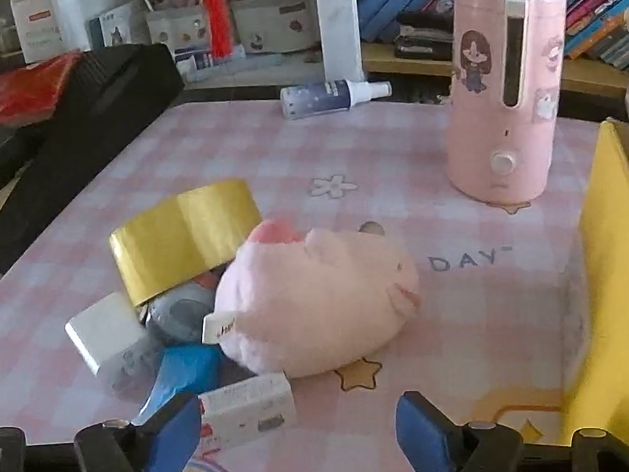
If a photographer sorted just the small spray bottle at column 307, row 100 and the pink plush toy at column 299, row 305 into near and far layers, would the pink plush toy go in the foreground or the background?
a: the background b: the foreground

b

Sorting the pink plush toy and the small spray bottle at column 307, row 100 by pixel row counted from the top, largest first, which ends up first in the list: the small spray bottle at column 307, row 100 or the pink plush toy?
a: the small spray bottle b: the pink plush toy

b

A horizontal line sweeps down the photo from the top edge. Which of the pink plush toy or the small spray bottle at column 307, row 100 does it touch first?
a: the pink plush toy b: the small spray bottle

b

If the small spray bottle at column 307, row 100 is ranked as less distant from the camera than the pink plush toy, is that ranking correct or wrong?
a: wrong b: correct

a

